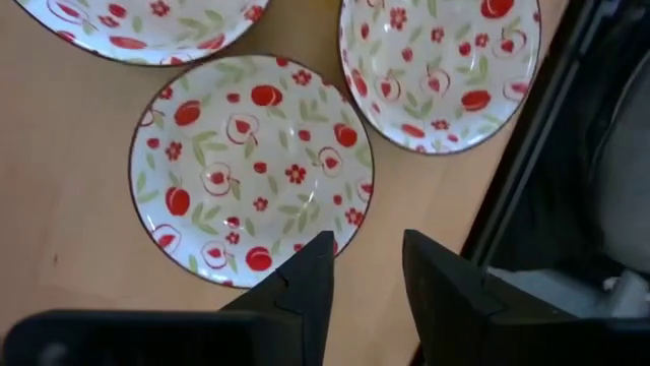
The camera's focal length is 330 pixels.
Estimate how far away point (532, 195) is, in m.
0.456
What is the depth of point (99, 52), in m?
0.148
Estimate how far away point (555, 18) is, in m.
0.258
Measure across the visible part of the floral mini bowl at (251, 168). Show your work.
True span ≈ 12.7 cm
Edge pixels: (137, 211), (360, 122)
Span in the image = √((360 − 137)² + (211 − 122)²) = 240 px
